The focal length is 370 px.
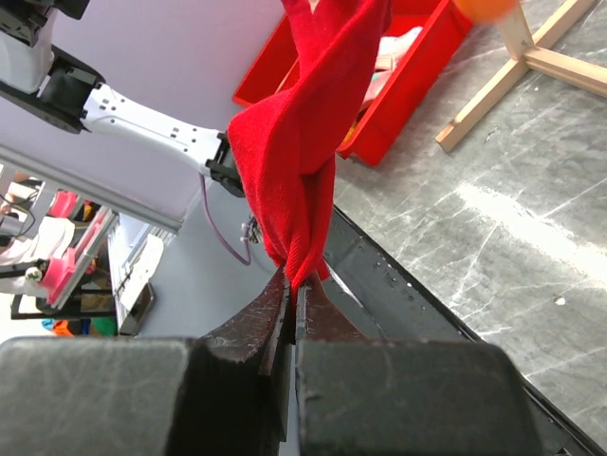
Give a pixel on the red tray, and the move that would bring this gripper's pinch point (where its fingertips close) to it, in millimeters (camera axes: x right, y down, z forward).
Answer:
(417, 66), offset (148, -230, 345)

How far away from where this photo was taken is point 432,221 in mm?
448

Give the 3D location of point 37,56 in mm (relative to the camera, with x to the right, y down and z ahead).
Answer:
(-305, -189, 412)

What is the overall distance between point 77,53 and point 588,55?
79.1cm

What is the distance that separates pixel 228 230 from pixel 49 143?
1.246 feet

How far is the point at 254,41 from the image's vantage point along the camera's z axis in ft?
2.643

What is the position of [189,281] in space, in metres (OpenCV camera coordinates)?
(-0.254, 0.116, 0.778)

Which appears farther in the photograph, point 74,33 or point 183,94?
point 183,94

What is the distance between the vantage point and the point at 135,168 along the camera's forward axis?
81.3 centimetres

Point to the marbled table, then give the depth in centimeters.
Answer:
(531, 238), 36.7 centimeters

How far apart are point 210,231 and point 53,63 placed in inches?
15.71

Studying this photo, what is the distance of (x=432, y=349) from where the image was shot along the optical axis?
3.3 centimetres

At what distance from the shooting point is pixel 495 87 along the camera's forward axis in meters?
0.438

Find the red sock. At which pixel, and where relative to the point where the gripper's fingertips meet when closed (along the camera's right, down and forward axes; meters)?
(303,142), offset (0.003, -0.047, -0.021)

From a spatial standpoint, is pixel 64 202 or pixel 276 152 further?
pixel 64 202

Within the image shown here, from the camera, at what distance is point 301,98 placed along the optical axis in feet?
0.400

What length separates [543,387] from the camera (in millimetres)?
315

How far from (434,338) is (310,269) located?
310mm

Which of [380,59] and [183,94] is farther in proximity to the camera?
[183,94]

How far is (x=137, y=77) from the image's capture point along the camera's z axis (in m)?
0.741
